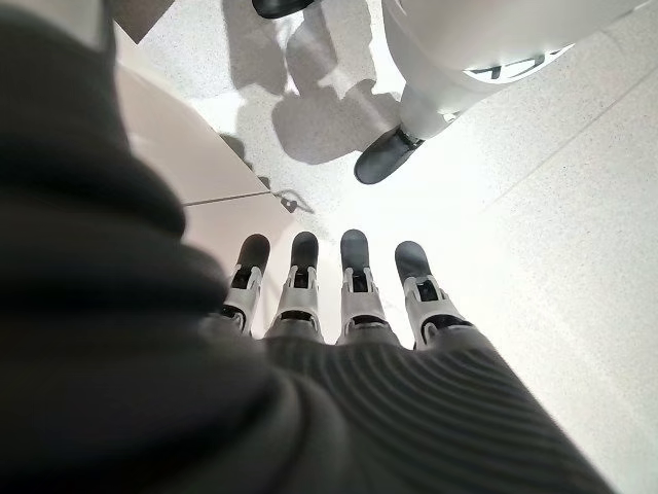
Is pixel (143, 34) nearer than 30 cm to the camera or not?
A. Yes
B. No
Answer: B
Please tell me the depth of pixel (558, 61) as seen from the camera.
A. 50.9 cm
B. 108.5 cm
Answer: A
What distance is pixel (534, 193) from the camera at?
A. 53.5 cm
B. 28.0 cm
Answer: A
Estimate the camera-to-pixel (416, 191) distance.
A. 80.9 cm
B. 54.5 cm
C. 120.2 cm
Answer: B
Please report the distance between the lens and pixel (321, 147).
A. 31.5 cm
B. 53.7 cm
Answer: B
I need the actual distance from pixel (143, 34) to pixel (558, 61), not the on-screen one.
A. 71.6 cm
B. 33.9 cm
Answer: A
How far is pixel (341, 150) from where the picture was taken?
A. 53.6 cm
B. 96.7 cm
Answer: A
